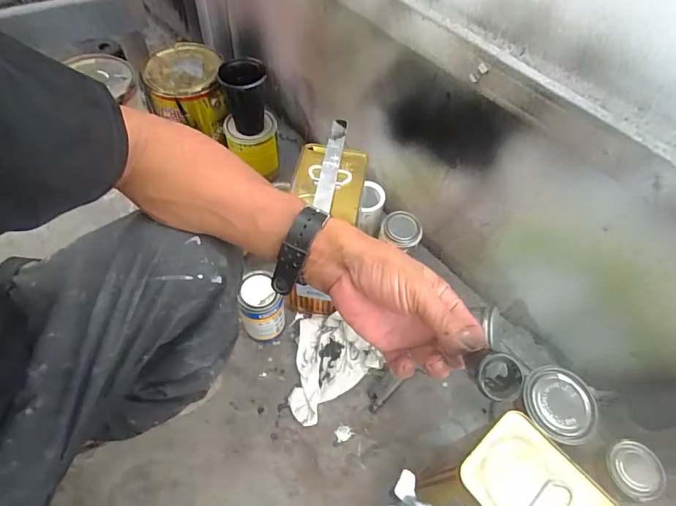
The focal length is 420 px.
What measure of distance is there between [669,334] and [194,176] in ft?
2.10

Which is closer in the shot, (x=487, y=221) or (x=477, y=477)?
(x=477, y=477)

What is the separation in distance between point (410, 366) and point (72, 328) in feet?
0.97

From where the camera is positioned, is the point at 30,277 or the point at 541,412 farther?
the point at 541,412

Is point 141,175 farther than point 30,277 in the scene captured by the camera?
No

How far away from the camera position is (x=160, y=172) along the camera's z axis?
0.34 meters

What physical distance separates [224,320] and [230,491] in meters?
0.36

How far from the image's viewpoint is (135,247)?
36.3cm

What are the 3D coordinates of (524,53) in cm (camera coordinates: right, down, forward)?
(22.4, -23.9, 49.8)

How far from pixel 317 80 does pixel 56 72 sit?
0.64m

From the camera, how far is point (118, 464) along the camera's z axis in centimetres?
62.0

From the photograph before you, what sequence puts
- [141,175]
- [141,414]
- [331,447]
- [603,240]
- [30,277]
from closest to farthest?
[141,175], [30,277], [141,414], [603,240], [331,447]

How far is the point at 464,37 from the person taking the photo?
503mm

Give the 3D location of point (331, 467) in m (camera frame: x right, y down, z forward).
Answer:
(-0.011, 0.330, 0.637)

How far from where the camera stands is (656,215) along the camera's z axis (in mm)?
459

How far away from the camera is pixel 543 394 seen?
0.59 m

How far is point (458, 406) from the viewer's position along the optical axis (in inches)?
27.41

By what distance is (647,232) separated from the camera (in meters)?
0.50

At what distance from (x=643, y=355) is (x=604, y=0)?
0.49m

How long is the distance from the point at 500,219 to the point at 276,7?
1.973 ft

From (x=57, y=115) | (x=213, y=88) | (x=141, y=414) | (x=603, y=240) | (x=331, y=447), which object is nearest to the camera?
(x=57, y=115)

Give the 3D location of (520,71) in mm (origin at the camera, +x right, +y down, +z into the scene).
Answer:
(205, -205, 467)

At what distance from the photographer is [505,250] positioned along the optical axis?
70.8 cm
